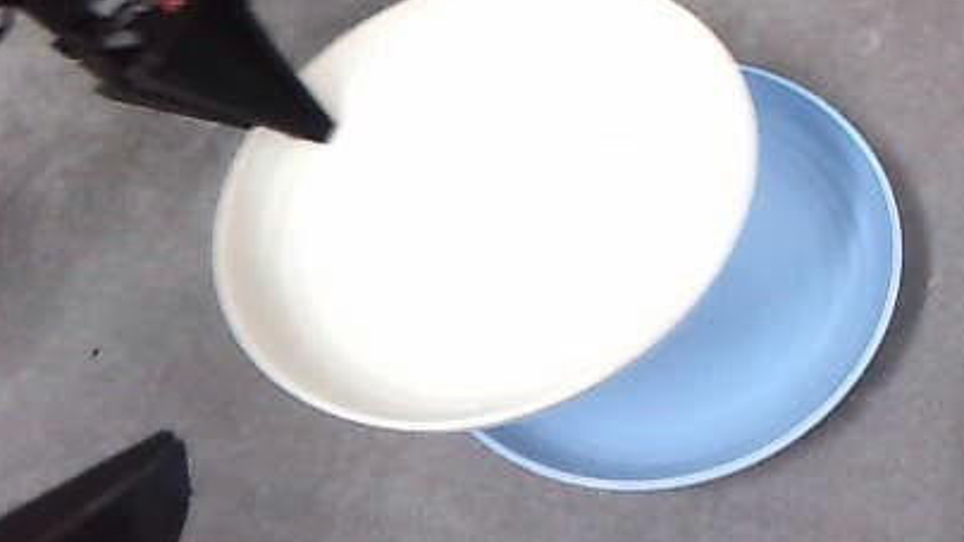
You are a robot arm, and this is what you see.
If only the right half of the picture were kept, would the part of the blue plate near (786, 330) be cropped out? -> no
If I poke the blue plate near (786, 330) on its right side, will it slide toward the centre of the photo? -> yes
